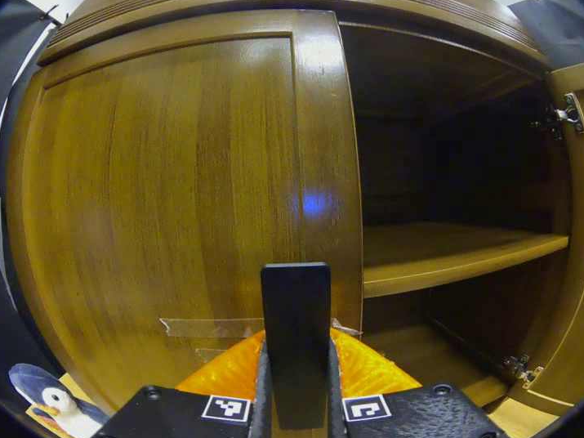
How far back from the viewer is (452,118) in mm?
337

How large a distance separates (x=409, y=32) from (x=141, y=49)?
7.64 inches

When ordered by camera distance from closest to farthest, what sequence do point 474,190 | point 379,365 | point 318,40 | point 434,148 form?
1. point 379,365
2. point 318,40
3. point 474,190
4. point 434,148

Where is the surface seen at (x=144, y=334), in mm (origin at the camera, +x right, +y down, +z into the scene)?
(-101, 89, 141)

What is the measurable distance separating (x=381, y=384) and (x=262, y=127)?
0.479 ft

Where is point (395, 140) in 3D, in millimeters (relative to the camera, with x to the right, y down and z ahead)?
(191, -164, 437)

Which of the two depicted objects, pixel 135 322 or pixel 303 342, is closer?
pixel 303 342

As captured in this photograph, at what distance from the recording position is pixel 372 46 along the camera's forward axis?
0.551 feet

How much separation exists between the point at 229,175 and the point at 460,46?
225mm

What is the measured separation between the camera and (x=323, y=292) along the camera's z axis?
4.17 inches

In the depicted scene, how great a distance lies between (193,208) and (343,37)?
7.06 inches

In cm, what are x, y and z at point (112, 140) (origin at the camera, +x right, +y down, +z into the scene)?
(-11.0, -5.4, 12.5)

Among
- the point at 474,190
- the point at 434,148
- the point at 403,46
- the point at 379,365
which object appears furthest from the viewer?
the point at 434,148

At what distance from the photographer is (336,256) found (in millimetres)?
137

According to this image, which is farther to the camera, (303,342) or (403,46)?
(403,46)

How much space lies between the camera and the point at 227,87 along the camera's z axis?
127mm

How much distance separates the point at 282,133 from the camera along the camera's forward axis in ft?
0.43

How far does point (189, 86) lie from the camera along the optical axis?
125 mm

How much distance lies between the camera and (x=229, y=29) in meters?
0.12

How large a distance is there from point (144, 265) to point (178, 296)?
0.096 ft

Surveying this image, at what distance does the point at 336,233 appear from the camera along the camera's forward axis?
0.448ft

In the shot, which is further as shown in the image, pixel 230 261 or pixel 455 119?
pixel 455 119

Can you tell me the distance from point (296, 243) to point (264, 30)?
5.82 inches
